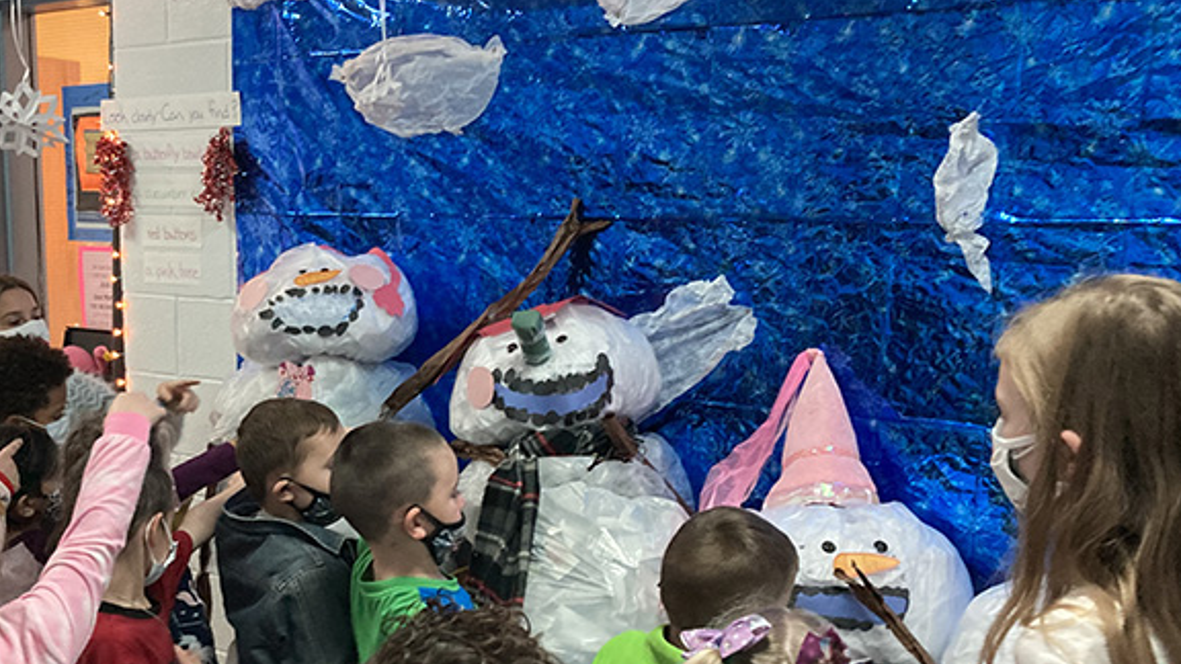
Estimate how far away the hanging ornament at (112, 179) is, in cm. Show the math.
Opposite edges: (107, 130), (118, 229)
True span ≈ 23.3 cm
Span in the image = √((118 - 107)² + (229 - 130)²) = 100 px
Focal length ≈ 1320 px
Distance = focal length · true span / span in the image = 1320 · 23.3 / 100 = 307.6 cm
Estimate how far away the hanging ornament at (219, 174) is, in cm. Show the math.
Opposite edges: (227, 127), (213, 217)
True span ≈ 20.3 cm
Span in the image = √((227 - 213)² + (217 - 127)²) = 91 px
Distance = focal length · true span / span in the image = 1320 · 20.3 / 91 = 294.5 cm
